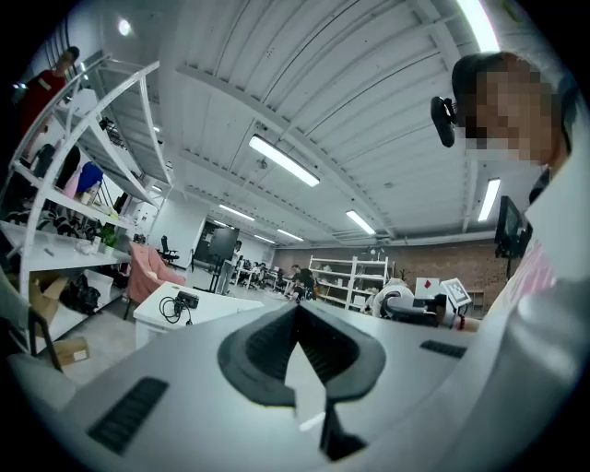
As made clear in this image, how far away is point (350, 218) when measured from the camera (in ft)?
12.239

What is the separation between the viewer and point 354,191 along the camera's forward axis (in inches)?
90.22

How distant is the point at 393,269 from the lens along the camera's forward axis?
132.67 inches

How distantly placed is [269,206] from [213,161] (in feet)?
6.695

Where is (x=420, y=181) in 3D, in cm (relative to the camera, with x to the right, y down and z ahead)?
(211.2, -89.6, 179.7)

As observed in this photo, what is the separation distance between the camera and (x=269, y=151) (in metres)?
1.678

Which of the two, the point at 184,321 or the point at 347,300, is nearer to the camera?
the point at 184,321

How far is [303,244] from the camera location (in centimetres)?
549.3

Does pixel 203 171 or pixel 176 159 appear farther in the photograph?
pixel 203 171

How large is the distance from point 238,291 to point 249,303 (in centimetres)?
347.3

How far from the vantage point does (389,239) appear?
3.548 m

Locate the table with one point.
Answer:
(205, 319)

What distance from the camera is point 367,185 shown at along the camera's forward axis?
2348mm

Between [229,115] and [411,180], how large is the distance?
306.0cm

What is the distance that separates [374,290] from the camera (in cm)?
333.9

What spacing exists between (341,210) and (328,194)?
722 millimetres

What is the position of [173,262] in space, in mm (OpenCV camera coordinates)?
(-4320, 1006, 3914)

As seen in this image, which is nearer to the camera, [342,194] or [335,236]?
[342,194]
